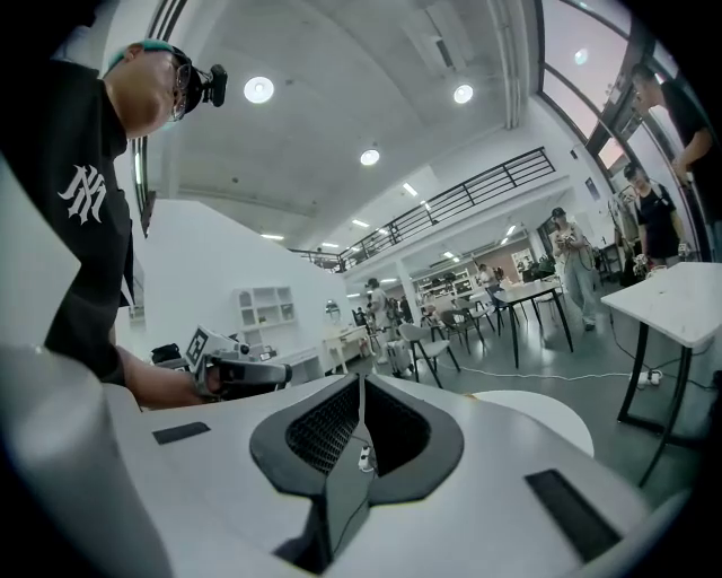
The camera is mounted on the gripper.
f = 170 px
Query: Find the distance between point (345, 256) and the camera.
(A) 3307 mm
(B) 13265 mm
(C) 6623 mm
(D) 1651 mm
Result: C
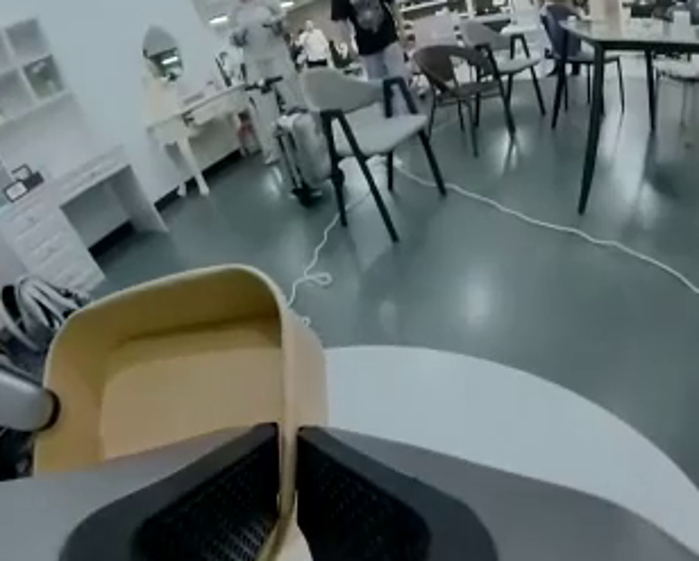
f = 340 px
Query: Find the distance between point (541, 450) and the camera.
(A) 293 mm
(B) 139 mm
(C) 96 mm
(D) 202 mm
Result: D
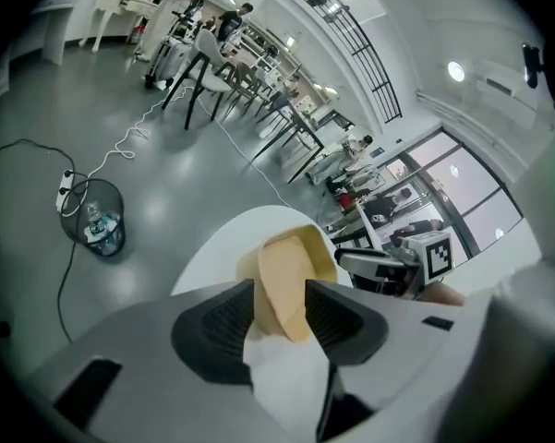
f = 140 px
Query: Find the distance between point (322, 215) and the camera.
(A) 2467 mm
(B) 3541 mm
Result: A
